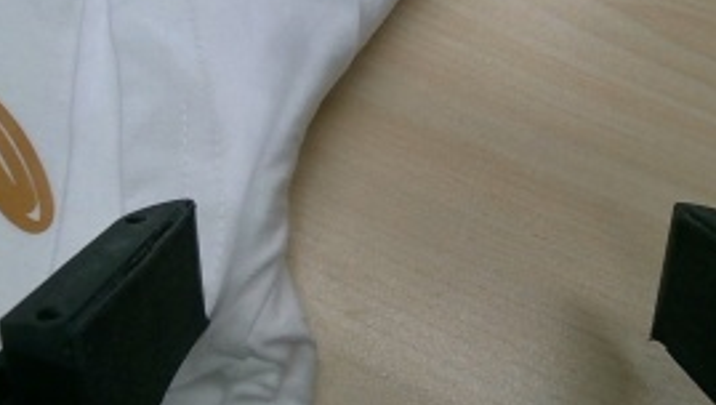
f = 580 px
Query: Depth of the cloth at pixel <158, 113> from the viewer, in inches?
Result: Roughly 5.0 inches.
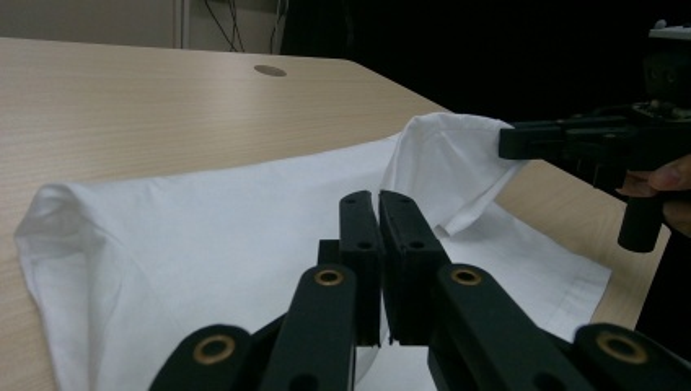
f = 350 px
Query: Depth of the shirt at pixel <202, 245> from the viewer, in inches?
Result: Roughly 8.3 inches.
